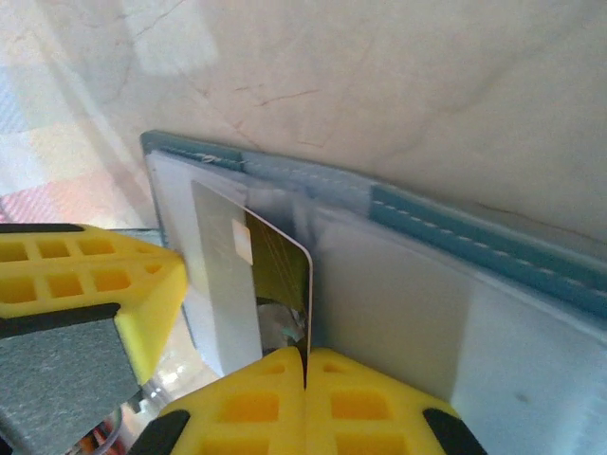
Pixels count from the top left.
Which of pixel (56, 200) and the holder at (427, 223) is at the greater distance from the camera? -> pixel (56, 200)
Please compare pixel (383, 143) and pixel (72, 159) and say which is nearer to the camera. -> pixel (383, 143)
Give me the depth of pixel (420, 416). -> ~60 mm
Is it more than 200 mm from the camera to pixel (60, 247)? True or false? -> false
